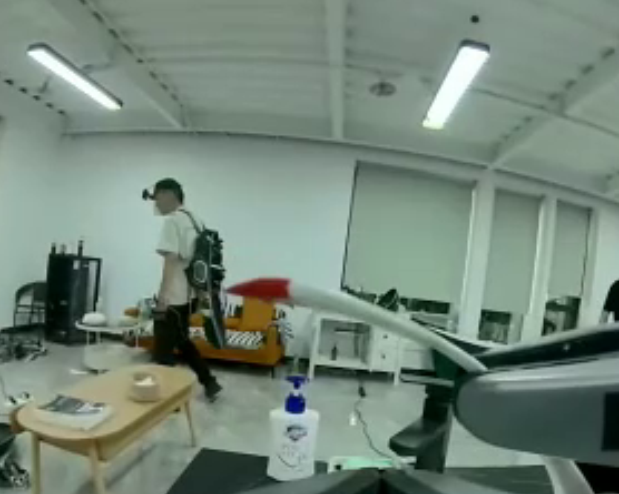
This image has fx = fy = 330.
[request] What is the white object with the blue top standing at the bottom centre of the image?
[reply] A pump soap bottle
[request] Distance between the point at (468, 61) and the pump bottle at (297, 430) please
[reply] About 2.26 m.
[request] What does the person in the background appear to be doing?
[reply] Walking through the room
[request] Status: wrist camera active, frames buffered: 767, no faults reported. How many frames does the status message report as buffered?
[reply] The status message reports 767 buffered frames.
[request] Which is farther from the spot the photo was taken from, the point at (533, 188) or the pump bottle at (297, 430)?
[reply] The point at (533, 188), by depth.
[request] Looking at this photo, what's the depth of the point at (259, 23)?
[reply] 2.38 m.
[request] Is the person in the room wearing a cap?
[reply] Yes, a dark cap
